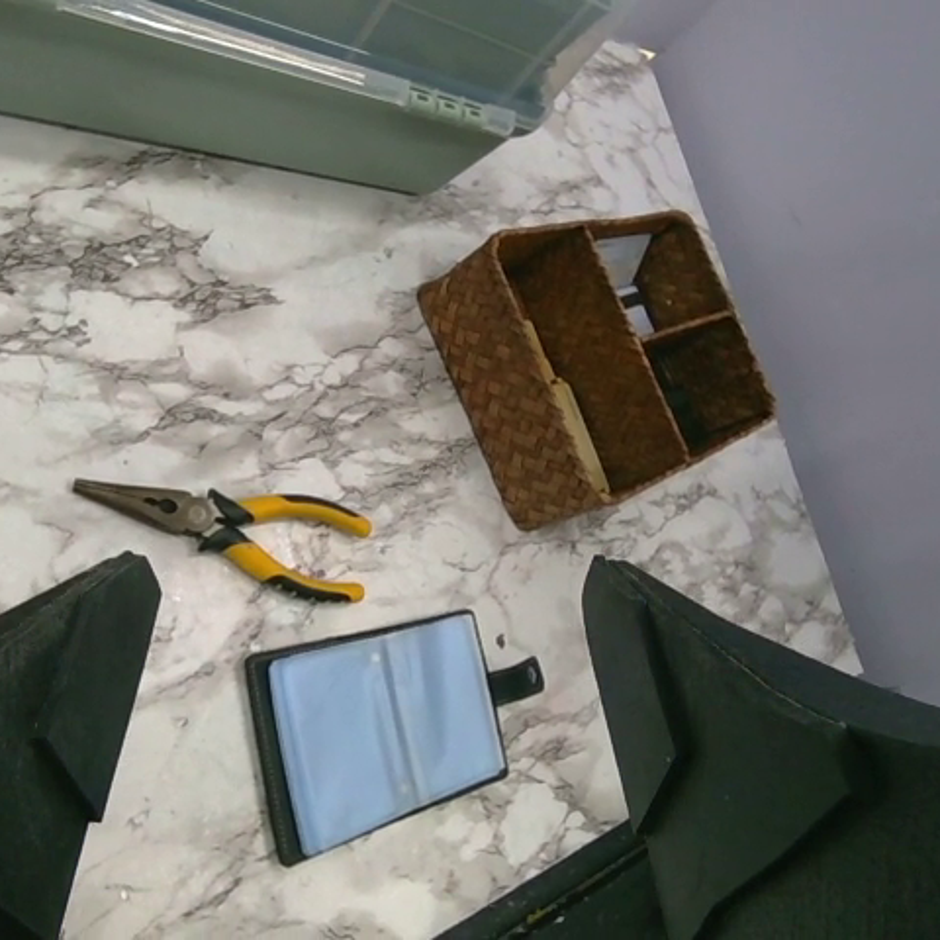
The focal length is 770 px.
### How far away along the pointing direction is the card holder at (376, 723) from the gripper fingertips (mm)?
88

